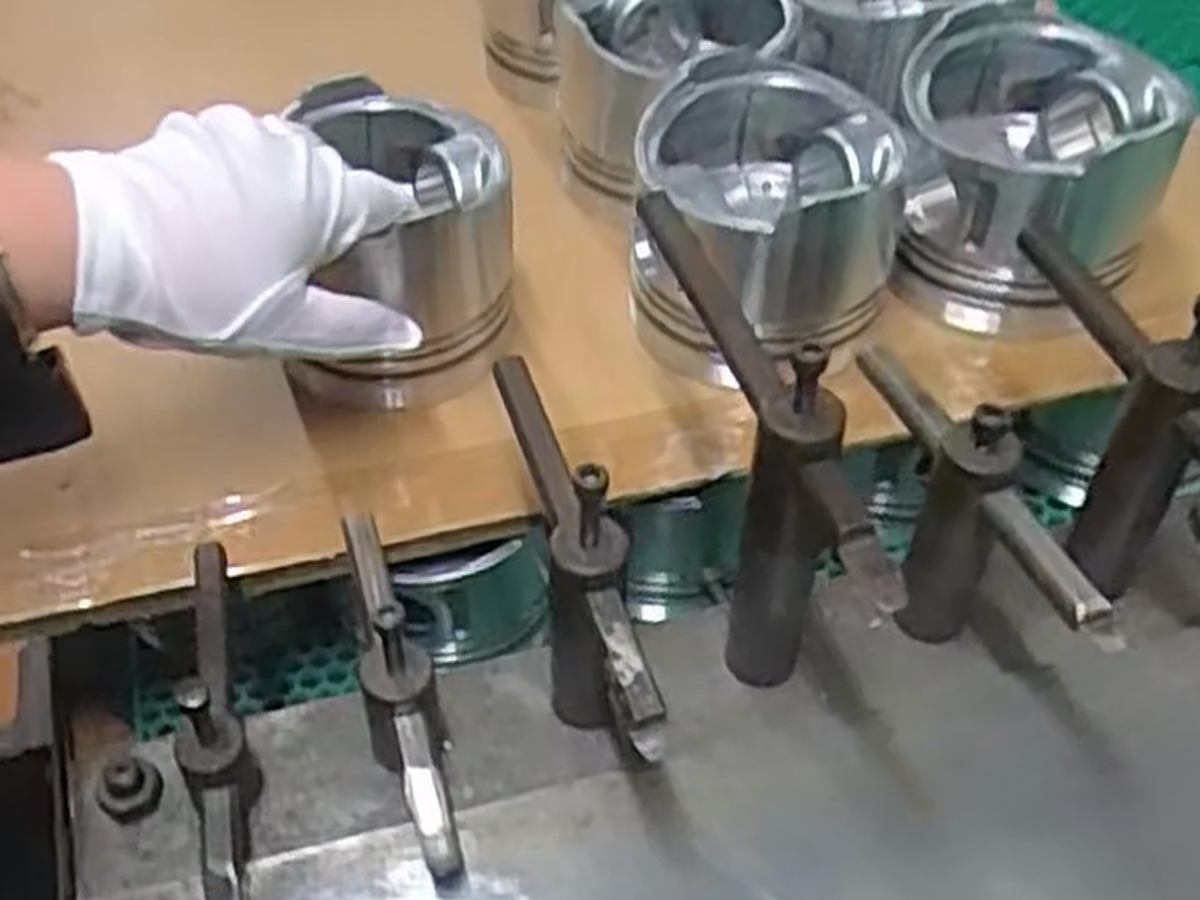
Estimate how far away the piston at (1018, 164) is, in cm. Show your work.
Edges: (1036, 12), (1036, 334)
Physical span ≈ 13.8 cm
Apparent span = 334 - 12 = 322 px
Focal length ≈ 1300 px
Depth = focal length * physical span / apparent span = 1300 * 13.8 / 322 = 55.7 cm
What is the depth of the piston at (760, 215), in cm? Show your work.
Edges: (734, 50), (734, 388)
Physical span ≈ 14.4 cm
Apparent span = 388 - 50 = 338 px
Depth = focal length * physical span / apparent span = 1300 * 14.4 / 338 = 55.4 cm
